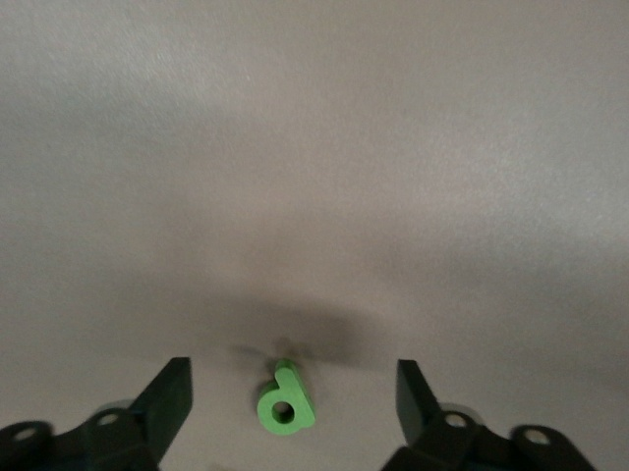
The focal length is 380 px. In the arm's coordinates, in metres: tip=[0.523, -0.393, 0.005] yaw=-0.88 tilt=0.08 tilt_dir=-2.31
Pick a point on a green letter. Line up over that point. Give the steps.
Green letter: pixel (284, 402)
Spot straight below the gripper: (294, 377)
Gap right in the image ≈ -0.006 m
Gap up in the image ≈ -0.017 m
Image right, in the arm's axes = (cos(yaw), sin(yaw)) = (cos(-0.88), sin(-0.88)) = (0.637, -0.771)
Image up, in the arm's axes = (-sin(yaw), cos(yaw)) = (0.771, 0.637)
Move = gap right × image right + gap up × image up = -0.006 × (0.637, -0.771) + (-0.017) × (0.771, 0.637) = (-0.017, -0.006) m
Target = tip + move = (0.523, -0.393) + (-0.017, -0.006) = (0.506, -0.399) m
Length of the move = √((-0.017)² + (-0.006)²) = 0.018 m
Lined up before moving (within 0.02 m)? 0.018 < 0.02, so yes
